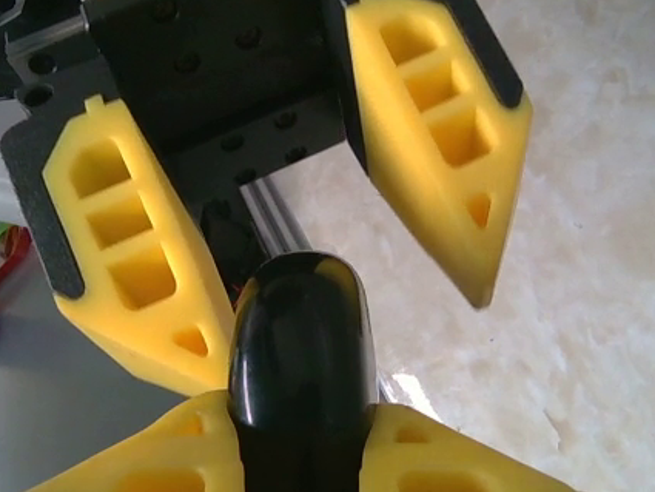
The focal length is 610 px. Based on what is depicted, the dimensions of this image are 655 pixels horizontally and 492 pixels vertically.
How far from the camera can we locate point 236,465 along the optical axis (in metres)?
0.073

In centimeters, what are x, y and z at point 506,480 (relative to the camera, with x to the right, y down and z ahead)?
(2.0, 2.6, 7.0)

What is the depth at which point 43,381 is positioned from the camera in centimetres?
70.7

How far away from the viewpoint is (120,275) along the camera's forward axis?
10.9cm

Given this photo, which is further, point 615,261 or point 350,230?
point 350,230

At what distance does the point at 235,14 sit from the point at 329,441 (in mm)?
101

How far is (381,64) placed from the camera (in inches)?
4.63

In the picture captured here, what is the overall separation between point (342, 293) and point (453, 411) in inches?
13.99

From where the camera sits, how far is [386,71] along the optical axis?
0.117 metres

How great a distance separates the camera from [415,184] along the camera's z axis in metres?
0.120

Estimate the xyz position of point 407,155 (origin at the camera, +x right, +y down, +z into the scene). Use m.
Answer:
(0.016, -0.018, 0.118)

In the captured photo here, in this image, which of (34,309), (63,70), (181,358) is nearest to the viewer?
(181,358)

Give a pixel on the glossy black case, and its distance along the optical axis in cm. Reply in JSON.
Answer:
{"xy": [298, 349], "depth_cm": 8.2}

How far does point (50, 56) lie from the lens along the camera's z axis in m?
0.127

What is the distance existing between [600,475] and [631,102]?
23.9 centimetres

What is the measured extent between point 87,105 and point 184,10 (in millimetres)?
33

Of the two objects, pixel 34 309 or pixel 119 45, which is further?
pixel 34 309

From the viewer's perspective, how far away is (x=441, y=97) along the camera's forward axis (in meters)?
0.122
